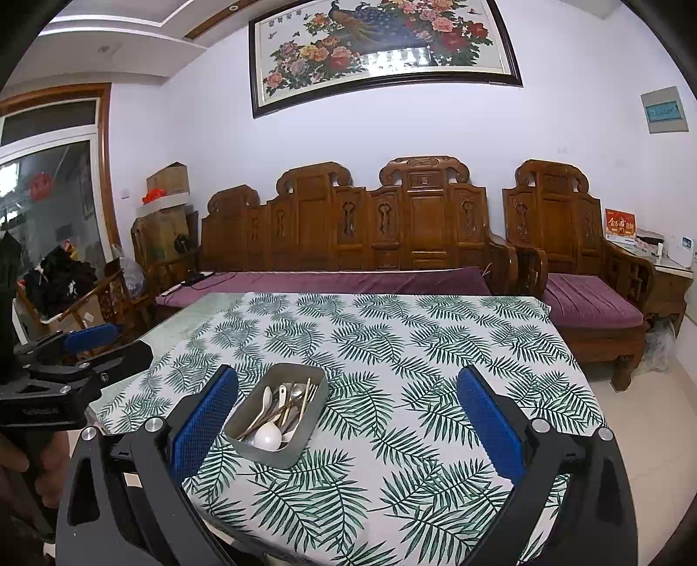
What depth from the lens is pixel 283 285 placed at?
4.870 ft

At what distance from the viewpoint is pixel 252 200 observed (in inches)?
70.68

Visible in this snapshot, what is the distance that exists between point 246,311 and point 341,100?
1.396m

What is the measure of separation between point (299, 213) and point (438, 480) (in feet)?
5.406

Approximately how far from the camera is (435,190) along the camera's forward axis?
4.543 ft

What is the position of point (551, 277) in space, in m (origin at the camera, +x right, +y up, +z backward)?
(1.080, 0.089, -1.117)

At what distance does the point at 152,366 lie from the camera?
0.622 meters

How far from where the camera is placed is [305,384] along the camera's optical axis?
0.531m

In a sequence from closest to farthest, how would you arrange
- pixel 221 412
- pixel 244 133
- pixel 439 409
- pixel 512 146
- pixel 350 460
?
pixel 221 412, pixel 350 460, pixel 439 409, pixel 512 146, pixel 244 133

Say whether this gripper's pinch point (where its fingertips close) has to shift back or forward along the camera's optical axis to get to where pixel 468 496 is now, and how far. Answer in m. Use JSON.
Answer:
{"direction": "forward", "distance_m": 0.132}

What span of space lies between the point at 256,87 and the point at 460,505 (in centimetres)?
230.8

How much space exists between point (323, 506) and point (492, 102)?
1.849m

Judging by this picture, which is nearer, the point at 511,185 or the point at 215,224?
the point at 511,185

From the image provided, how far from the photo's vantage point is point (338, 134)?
4.820 ft

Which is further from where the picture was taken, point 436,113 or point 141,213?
point 141,213

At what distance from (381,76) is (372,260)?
117.8cm

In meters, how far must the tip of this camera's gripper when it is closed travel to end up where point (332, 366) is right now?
0.478

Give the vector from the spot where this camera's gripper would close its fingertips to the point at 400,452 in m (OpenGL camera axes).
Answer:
(0.082, -0.209, -0.230)

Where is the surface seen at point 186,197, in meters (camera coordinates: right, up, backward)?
(-1.377, 0.834, -1.904)

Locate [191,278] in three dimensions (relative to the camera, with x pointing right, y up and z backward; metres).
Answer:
(-1.201, 0.120, -1.834)

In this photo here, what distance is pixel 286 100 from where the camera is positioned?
4.768 feet

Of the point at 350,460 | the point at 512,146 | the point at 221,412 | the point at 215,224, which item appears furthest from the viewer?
the point at 215,224

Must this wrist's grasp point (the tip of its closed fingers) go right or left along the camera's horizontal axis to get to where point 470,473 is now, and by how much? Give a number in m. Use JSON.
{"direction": "right", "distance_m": 0.178}

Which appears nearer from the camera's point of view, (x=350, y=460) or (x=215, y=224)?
(x=350, y=460)

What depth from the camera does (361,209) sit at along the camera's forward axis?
5.073 ft

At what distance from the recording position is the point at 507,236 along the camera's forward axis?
132.0 centimetres

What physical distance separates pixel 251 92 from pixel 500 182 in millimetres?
1816
